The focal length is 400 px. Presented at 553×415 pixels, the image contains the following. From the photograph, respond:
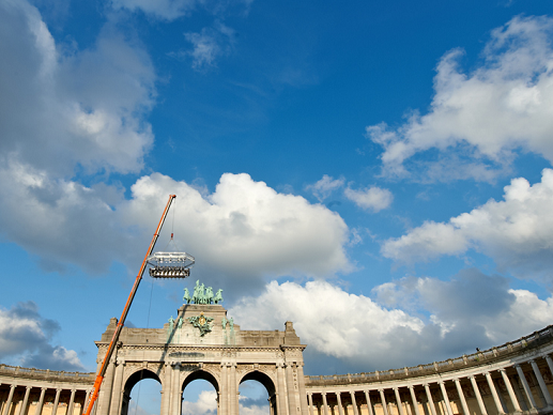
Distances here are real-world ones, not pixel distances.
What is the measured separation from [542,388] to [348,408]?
108ft

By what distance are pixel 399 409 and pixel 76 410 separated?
57.8m

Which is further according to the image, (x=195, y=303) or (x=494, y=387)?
(x=195, y=303)

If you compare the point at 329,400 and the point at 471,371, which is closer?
the point at 471,371

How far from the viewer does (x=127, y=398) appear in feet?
233

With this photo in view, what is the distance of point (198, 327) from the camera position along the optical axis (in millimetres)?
74018

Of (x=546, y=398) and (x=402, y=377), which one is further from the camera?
(x=402, y=377)

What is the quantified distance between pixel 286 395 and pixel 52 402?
142 ft

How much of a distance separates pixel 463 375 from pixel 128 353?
55563 mm

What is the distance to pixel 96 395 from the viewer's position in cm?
6139

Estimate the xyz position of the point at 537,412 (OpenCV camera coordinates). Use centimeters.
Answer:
(3311, 2720, 5831)

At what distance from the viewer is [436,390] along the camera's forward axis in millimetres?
72995

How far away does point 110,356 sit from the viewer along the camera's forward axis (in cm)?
6662

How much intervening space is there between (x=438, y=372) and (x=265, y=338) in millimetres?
28939

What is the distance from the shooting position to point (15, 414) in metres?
63.7

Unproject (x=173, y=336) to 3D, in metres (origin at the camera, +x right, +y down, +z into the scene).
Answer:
(-20.17, 24.79, 72.59)

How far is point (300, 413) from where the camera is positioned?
229ft

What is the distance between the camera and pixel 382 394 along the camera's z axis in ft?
240

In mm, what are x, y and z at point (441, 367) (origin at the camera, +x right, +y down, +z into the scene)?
(25600, 26400, 69740)

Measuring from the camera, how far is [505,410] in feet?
214

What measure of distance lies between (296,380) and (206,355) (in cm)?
1680
